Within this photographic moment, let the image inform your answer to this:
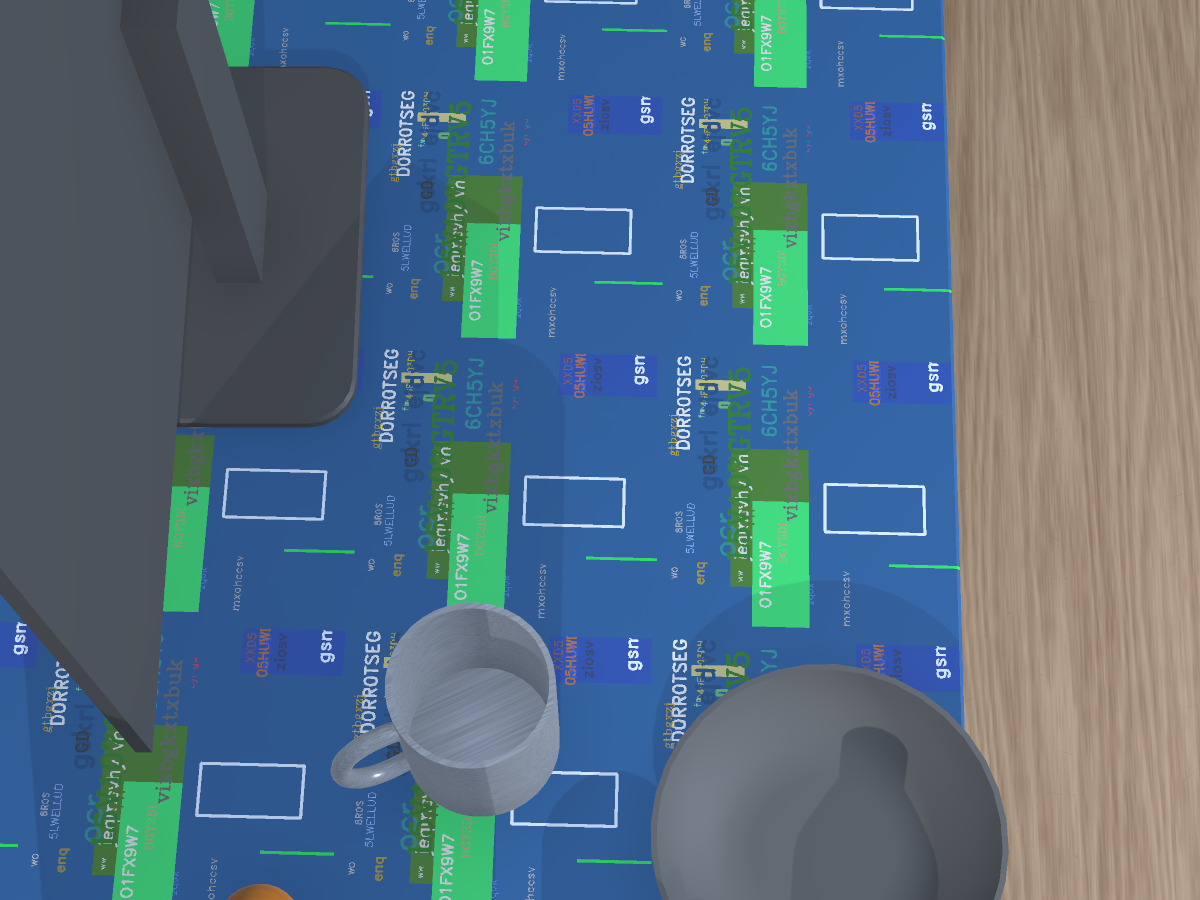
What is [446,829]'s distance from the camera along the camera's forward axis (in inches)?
45.88

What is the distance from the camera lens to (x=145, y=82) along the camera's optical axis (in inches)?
41.48

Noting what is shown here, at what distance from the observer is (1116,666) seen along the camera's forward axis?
192.6cm

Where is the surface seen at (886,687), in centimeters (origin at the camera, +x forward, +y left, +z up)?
(115.7, -14.5, -12.1)

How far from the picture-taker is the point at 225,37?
1.33m

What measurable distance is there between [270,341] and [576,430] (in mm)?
175

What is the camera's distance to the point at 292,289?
1260mm

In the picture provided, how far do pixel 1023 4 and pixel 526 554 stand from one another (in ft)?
3.73

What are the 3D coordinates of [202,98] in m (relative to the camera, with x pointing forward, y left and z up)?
(1.074, 0.187, 0.166)

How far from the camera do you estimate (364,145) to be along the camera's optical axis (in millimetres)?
1292

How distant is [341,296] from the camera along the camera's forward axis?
4.129ft

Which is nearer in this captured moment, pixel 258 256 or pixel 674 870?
pixel 674 870

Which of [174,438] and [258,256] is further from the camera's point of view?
[258,256]

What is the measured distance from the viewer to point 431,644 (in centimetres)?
112.3

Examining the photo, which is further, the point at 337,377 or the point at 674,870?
the point at 337,377

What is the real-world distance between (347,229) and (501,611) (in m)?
0.29

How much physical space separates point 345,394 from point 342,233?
97mm

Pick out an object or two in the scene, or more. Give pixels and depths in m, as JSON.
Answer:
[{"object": "monitor", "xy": [112, 291], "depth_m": 1.002}]
